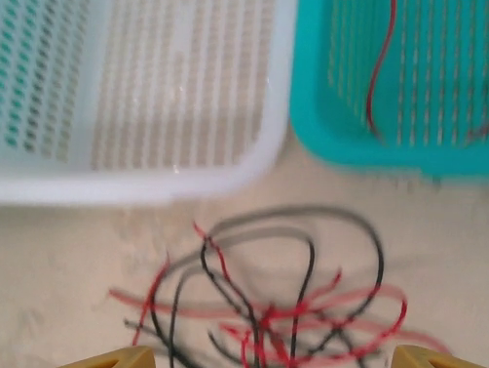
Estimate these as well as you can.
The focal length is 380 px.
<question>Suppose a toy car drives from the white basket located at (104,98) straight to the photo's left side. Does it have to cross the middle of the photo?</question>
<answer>No</answer>
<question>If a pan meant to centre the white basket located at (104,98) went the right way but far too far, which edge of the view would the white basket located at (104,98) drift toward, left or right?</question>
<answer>Right</answer>
